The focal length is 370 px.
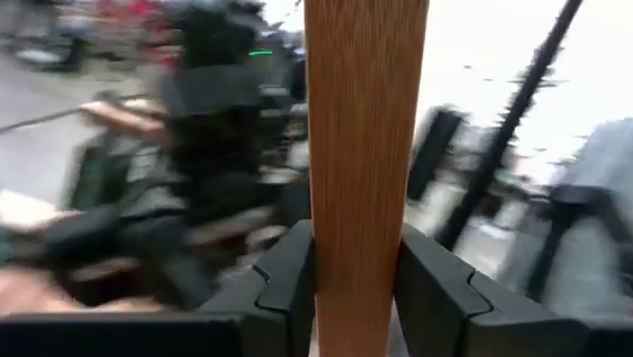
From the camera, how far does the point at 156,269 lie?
0.647ft

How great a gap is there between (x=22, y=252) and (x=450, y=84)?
402.2 cm

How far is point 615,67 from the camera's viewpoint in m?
3.123

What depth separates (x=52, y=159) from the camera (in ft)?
8.201

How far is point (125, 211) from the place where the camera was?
22.6 centimetres

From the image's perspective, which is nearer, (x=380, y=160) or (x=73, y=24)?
(x=380, y=160)

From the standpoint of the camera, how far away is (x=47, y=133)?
2868 millimetres

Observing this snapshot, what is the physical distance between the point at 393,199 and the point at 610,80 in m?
4.112

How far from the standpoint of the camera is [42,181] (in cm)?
219.6

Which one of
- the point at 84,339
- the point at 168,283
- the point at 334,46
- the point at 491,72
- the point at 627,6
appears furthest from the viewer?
the point at 491,72

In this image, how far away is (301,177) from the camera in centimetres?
24.0

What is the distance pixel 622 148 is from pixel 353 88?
2521 millimetres

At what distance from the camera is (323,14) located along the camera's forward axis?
0.069 meters

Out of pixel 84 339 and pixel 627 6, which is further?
pixel 627 6

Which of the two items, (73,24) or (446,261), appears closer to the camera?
(446,261)

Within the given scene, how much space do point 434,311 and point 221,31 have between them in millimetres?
224

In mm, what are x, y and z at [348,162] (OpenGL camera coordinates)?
(7, 4, -81)

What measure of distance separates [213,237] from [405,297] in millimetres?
166

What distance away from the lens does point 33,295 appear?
1.628 ft

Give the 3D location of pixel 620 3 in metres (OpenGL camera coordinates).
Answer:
(2.508, 1.441, -2.981)

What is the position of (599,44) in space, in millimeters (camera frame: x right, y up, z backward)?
(2464, 1164, -3133)

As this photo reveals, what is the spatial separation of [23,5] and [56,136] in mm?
1938

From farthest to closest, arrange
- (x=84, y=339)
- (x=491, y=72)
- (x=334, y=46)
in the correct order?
(x=491, y=72), (x=334, y=46), (x=84, y=339)
